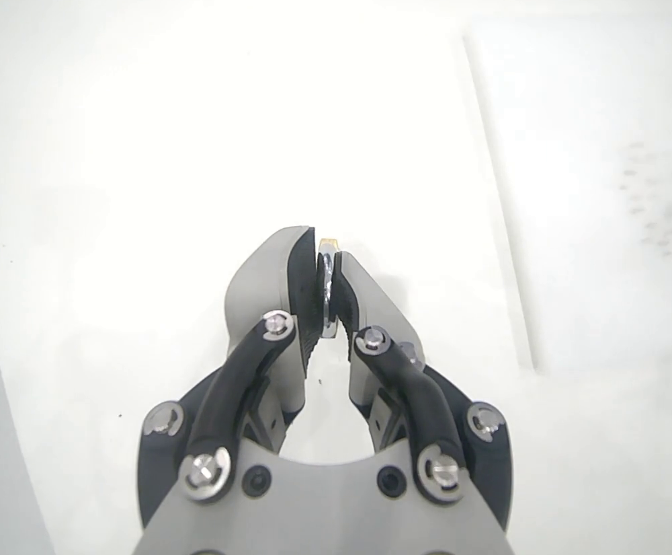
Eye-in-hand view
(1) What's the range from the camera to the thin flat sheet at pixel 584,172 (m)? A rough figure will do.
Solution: Close to 0.17m.
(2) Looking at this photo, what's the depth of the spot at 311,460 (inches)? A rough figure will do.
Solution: The camera is 7in from the spot at 311,460.
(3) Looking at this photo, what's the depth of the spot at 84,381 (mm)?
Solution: That's 178mm.
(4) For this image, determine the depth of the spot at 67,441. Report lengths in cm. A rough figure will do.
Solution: About 18cm.
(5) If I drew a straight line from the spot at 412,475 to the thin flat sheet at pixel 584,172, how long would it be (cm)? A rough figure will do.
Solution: They're about 19cm apart.
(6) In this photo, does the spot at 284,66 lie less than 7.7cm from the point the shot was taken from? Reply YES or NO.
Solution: NO
